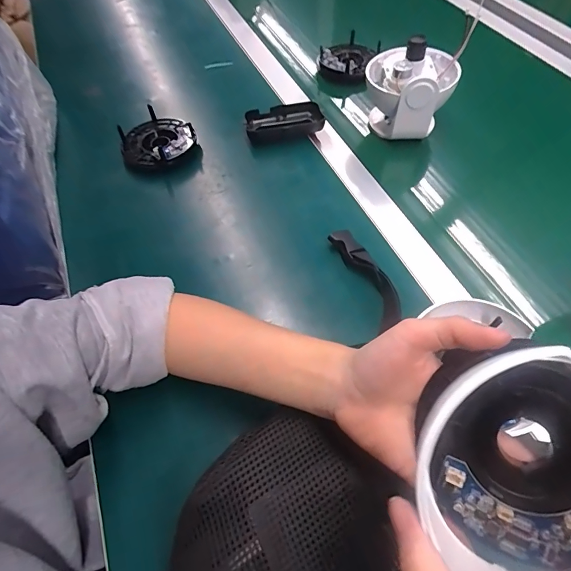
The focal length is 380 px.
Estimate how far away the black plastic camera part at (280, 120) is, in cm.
54.4
